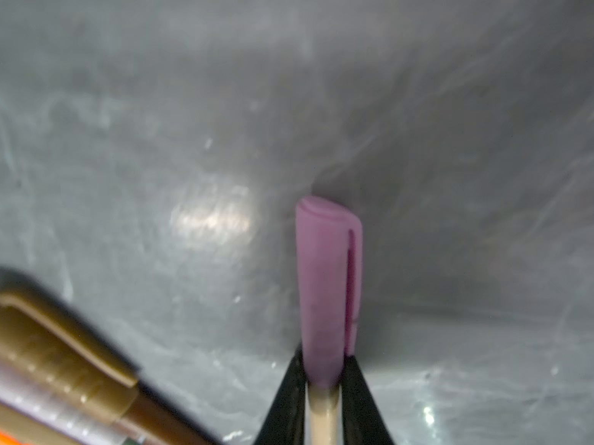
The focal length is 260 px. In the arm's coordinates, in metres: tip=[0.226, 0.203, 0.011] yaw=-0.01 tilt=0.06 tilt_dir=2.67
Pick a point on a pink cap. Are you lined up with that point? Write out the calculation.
Pink cap: at (325, 285)
Where the gripper would land: (319, 367)
Error right in the image: about 0.003 m
Error up in the image: about 0.041 m
Image right, in the arm's axes = (cos(yaw), sin(yaw)) = (cos(-0.01), sin(-0.01)) = (1.000, -0.010)
Image up, in the arm's axes = (-sin(yaw), cos(yaw)) = (0.010, 1.000)
Move = error right * image right + error up * image up = 0.003 * (1.000, -0.010) + 0.041 * (0.010, 1.000) = (0.003, 0.041) m
Target = tip + move = (0.226, 0.203) + (0.003, 0.041) = (0.229, 0.244) m
Distance to move = sqrt(0.003^2 + 0.041^2) = 0.041 m
Lined up (within 0.02 m)? 0.041 >= 0.02, so no
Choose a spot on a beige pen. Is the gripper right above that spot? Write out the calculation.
Beige pen: at (322, 420)
Where the gripper would land: (319, 367)
Error right in the image: about 0.002 m
Error up in the image: about -0.016 m
Image right, in the arm's axes = (cos(yaw), sin(yaw)) = (cos(-0.01), sin(-0.01)) = (1.000, -0.010)
Image up, in the arm's axes = (-sin(yaw), cos(yaw)) = (0.010, 1.000)
Move = error right * image right + error up * image up = 0.002 * (1.000, -0.010) + (-0.016) * (0.010, 1.000) = (0.002, -0.016) m
Target = tip + move = (0.226, 0.203) + (0.002, -0.016) = (0.228, 0.187) m
Distance to move = sqrt(0.002^2 + (-0.016)^2) = 0.016 m
Lined up (within 0.02 m)? 0.016 < 0.02, so yes
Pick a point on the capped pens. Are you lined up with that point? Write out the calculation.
Capped pens: at (41, 348)
Where the gripper would land: (319, 367)
Error right in the image: about -0.086 m
Error up in the image: about 0.018 m
Image right, in the arm's axes = (cos(yaw), sin(yaw)) = (cos(-0.01), sin(-0.01)) = (1.000, -0.010)
Image up, in the arm's axes = (-sin(yaw), cos(yaw)) = (0.010, 1.000)
Move = error right * image right + error up * image up = -0.086 * (1.000, -0.010) + 0.018 * (0.010, 1.000) = (-0.086, 0.019) m
Target = tip + move = (0.226, 0.203) + (-0.086, 0.019) = (0.140, 0.222) m
Distance to move = sqrt((-0.086)^2 + 0.019^2) = 0.088 m
Lined up (within 0.02 m)? 0.088 >= 0.02, so no
